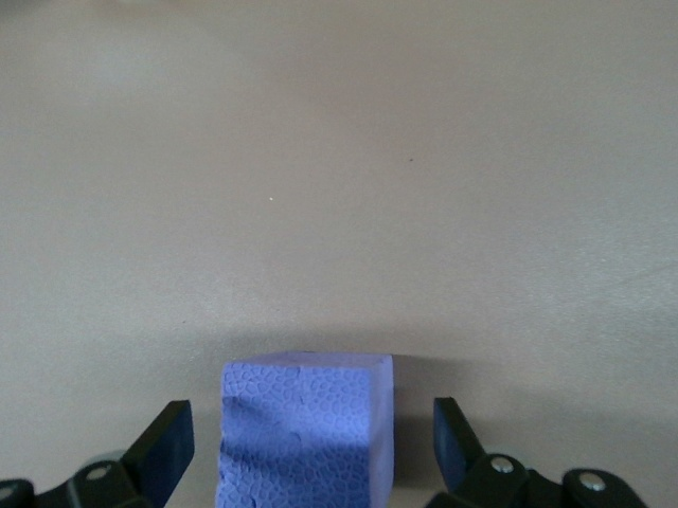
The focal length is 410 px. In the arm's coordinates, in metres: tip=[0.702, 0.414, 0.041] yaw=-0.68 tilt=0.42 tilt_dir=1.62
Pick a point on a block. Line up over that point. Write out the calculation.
Block: at (307, 423)
Going straight down, the gripper lands at: (314, 404)
Gap right in the image ~ 0.003 m
Gap up in the image ~ -0.004 m
Image right, in the arm's axes = (cos(yaw), sin(yaw)) = (cos(-0.68), sin(-0.68)) = (0.778, -0.629)
Image up, in the arm's axes = (-sin(yaw), cos(yaw)) = (0.629, 0.778)
Move = gap right * image right + gap up * image up = 0.003 * (0.778, -0.629) + (-0.004) * (0.629, 0.778) = (0.000, -0.005) m
New position = tip + move = (0.702, 0.414) + (0.000, -0.005) = (0.702, 0.409) m
Distance to move = sqrt(0.000**2 + (-0.005)**2) = 0.005 m
Already lined up (within 0.02 m)? 0.005 < 0.02, so yes
